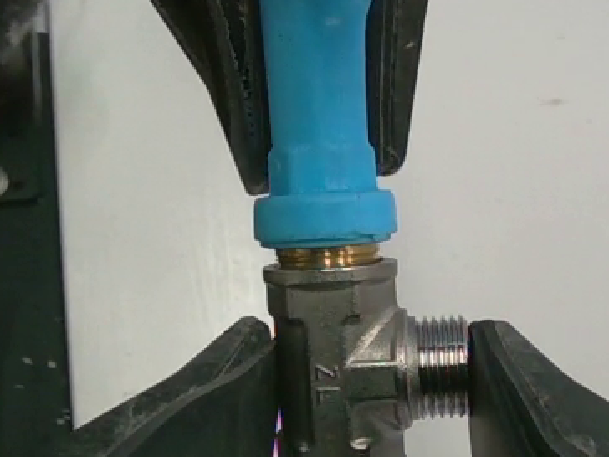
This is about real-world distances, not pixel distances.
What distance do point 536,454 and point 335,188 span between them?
0.067 metres

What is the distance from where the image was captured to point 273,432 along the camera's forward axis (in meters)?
0.115

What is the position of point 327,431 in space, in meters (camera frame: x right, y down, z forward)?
(0.004, 0.034, 0.121)

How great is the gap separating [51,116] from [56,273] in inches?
4.72

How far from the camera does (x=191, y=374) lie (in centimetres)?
11.0

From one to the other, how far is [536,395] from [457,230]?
50.4cm

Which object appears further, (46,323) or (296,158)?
(46,323)

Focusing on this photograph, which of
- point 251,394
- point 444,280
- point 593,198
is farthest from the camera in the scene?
point 593,198

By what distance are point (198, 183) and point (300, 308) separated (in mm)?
443

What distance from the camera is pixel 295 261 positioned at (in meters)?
0.129

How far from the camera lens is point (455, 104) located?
62.7 cm

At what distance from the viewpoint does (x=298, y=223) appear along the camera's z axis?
0.418 feet

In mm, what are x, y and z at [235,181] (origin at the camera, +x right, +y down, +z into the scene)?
(-51, -36, 564)

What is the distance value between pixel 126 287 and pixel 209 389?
17.23 inches

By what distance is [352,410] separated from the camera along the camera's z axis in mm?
121

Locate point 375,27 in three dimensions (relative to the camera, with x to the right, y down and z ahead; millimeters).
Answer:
(15, -42, 152)

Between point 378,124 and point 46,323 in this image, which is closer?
point 378,124

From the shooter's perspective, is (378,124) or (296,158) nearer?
(296,158)

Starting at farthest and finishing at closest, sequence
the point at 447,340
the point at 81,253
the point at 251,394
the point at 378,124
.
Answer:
the point at 81,253 > the point at 378,124 > the point at 447,340 > the point at 251,394

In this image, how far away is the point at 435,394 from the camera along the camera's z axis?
0.399 feet

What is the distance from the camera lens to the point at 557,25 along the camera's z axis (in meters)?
0.682

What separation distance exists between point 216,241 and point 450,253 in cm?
18.7

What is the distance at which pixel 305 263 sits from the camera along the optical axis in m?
0.128
